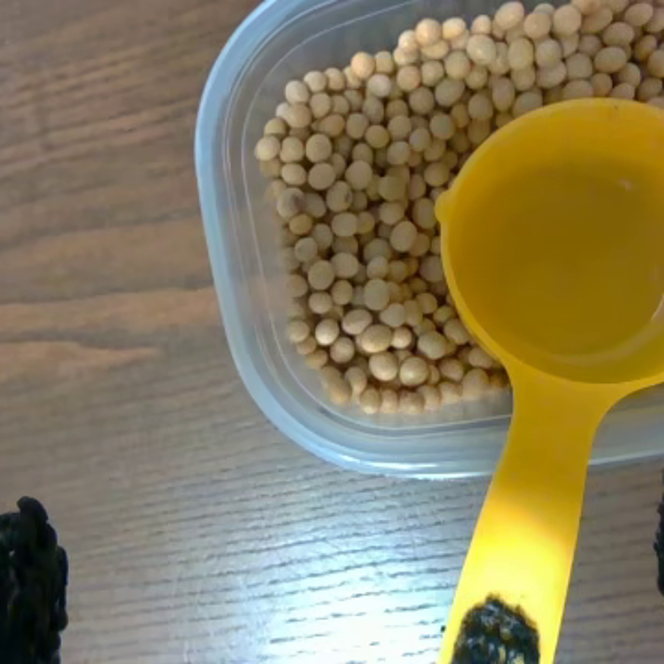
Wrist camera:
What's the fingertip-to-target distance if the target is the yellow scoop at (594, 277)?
9.4 centimetres.

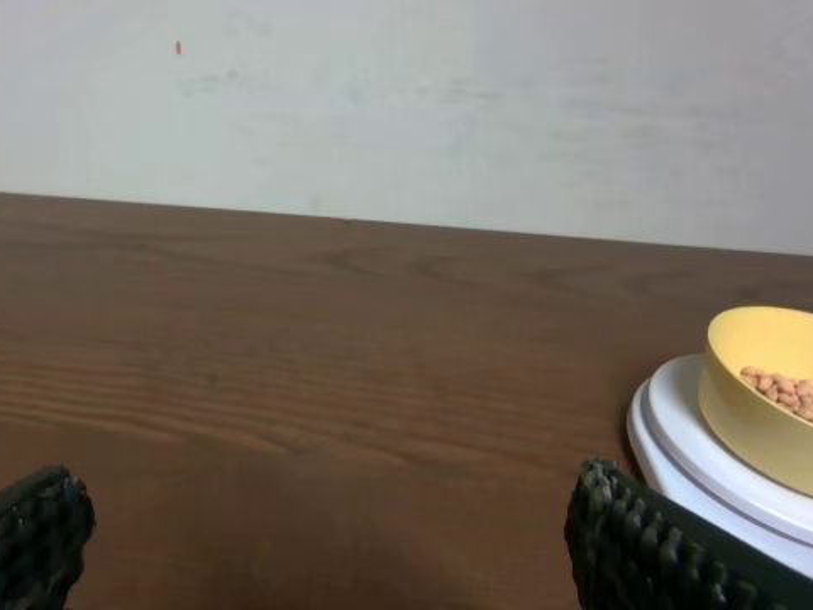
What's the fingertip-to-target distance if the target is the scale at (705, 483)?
27.6 centimetres.

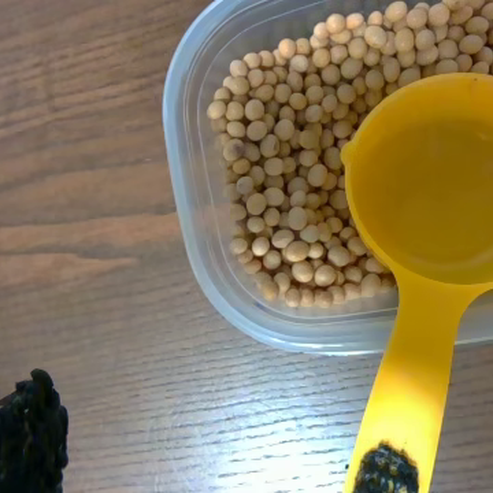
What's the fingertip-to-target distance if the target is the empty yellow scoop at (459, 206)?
9.4 centimetres.

